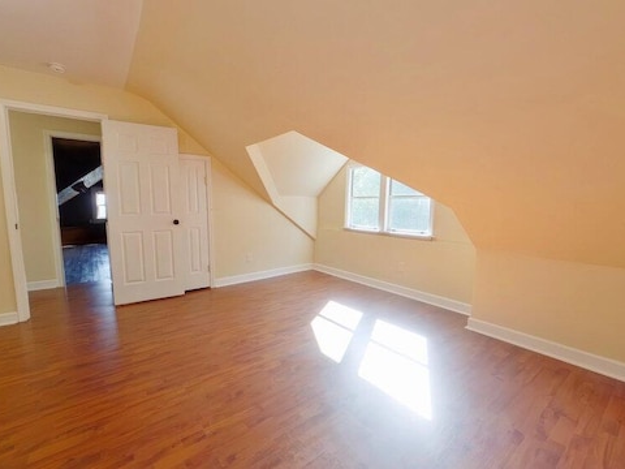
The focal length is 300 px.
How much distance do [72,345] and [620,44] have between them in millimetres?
3709

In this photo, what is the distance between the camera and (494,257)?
9.61 feet

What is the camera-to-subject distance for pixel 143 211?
11.0 feet

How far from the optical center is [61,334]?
2.55 m

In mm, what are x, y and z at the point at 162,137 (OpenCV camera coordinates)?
(-1802, -1151, 3409)

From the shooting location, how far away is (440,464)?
150 cm

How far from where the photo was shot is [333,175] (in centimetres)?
477

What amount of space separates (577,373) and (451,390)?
3.54ft

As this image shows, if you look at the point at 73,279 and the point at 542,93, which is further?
the point at 73,279

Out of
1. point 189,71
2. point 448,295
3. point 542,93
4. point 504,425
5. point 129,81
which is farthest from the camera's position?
point 448,295

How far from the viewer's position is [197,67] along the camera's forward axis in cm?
235

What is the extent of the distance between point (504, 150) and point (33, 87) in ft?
13.1

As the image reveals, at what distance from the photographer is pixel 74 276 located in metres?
4.58

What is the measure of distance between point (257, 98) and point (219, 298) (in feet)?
7.83

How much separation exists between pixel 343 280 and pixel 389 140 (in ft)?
9.03

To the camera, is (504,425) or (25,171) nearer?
(504,425)

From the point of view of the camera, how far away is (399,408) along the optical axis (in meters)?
1.87

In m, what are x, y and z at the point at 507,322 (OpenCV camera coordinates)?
(1.72, 0.79, 2.89)

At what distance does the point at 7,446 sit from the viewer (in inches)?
54.0

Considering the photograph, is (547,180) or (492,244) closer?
(547,180)

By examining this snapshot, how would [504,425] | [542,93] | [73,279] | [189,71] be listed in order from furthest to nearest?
[73,279] > [189,71] > [504,425] > [542,93]

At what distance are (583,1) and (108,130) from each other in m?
3.71

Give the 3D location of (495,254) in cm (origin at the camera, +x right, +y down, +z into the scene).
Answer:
(163, 18, 292)
